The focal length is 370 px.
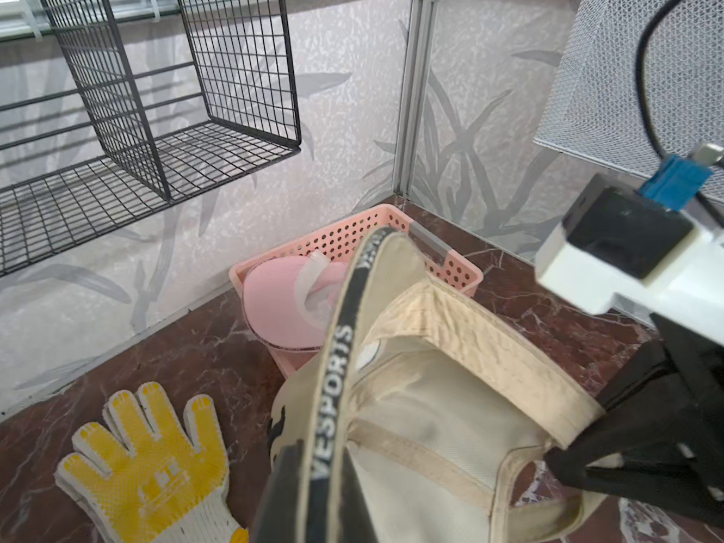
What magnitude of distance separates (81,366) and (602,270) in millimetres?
603

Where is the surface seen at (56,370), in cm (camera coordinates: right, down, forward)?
(-42.4, 12.9, 45.8)

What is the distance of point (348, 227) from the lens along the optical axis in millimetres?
612

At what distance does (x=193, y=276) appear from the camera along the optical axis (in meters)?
0.564

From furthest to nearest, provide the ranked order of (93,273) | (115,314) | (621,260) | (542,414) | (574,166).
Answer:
1. (574,166)
2. (115,314)
3. (93,273)
4. (542,414)
5. (621,260)

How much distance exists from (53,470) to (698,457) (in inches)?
21.28

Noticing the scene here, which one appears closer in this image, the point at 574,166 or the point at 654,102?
the point at 654,102

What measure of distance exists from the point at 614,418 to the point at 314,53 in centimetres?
55.9

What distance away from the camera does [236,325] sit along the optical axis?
534 millimetres

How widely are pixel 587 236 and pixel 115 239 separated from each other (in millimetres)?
508

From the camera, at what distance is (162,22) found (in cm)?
37.2

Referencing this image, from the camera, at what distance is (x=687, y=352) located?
184mm

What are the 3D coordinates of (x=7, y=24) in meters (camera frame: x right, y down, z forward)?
(-0.296, -0.194, 0.261)

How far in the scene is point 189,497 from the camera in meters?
0.359

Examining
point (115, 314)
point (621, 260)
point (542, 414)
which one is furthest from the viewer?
point (115, 314)

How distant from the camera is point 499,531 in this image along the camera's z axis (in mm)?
218

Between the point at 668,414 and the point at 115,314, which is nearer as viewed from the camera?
the point at 668,414

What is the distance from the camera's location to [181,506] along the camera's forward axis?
0.354 metres

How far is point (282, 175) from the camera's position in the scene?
61.4 cm

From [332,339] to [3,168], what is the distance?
1.465 feet

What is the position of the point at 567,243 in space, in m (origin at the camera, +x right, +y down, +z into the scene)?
(0.081, -0.011, 0.160)

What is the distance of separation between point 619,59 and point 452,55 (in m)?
0.256
